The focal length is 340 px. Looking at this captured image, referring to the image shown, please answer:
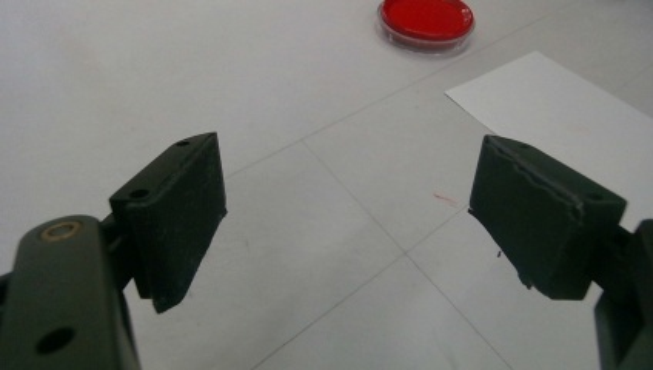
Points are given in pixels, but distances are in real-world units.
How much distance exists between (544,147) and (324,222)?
0.492ft

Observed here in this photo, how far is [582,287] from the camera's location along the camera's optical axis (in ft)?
0.246

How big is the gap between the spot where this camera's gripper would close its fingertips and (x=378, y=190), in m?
0.083

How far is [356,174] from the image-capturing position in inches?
7.59

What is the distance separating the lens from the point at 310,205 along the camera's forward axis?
18.0 centimetres

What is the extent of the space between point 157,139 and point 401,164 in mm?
148

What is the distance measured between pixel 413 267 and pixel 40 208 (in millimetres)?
193

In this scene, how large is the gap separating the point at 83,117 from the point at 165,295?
19.2cm

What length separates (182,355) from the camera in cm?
13.6

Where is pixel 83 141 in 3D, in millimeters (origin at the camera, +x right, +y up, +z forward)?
(-147, 27, 201)

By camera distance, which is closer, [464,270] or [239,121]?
[464,270]

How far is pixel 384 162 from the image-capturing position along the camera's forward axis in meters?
0.199

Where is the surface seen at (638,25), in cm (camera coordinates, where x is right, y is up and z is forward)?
(28.1, 14.4, 30.0)

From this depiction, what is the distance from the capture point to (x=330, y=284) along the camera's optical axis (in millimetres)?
155

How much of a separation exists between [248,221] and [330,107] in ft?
0.322

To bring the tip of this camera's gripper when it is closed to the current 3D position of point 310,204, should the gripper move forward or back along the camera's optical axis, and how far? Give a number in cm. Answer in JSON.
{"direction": "forward", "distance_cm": 7.3}

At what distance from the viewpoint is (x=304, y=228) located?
172 mm

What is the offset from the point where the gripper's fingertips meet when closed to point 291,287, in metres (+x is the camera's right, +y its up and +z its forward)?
(-0.021, -0.052, 0.046)

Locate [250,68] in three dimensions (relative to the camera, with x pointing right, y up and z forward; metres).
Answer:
(-0.057, 0.086, 0.247)

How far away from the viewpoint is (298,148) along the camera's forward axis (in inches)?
8.01

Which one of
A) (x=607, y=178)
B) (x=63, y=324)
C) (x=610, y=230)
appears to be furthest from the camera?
(x=607, y=178)

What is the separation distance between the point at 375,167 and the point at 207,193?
121 mm

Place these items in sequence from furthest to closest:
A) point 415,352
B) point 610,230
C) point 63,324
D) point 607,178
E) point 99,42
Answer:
point 99,42, point 607,178, point 415,352, point 610,230, point 63,324

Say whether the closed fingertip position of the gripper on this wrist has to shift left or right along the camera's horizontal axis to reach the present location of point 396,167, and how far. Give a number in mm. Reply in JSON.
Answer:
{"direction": "right", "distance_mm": 36}

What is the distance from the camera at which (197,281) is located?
0.154 metres

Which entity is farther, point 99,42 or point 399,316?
point 99,42

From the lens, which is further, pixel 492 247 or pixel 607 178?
pixel 607 178
